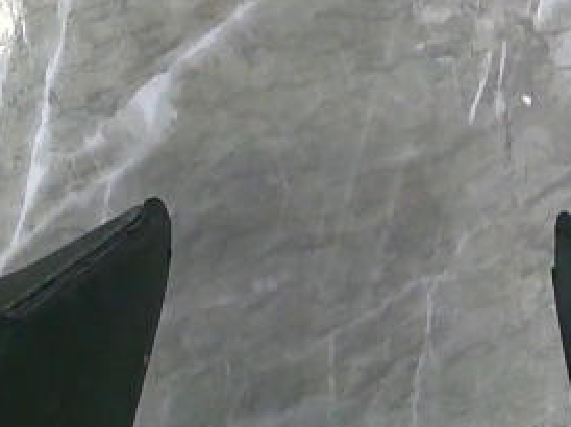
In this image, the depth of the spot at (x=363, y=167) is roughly 250 mm.
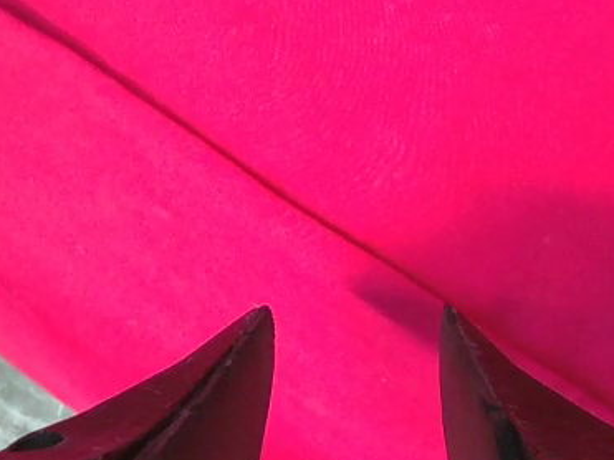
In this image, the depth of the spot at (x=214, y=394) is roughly 99 mm.
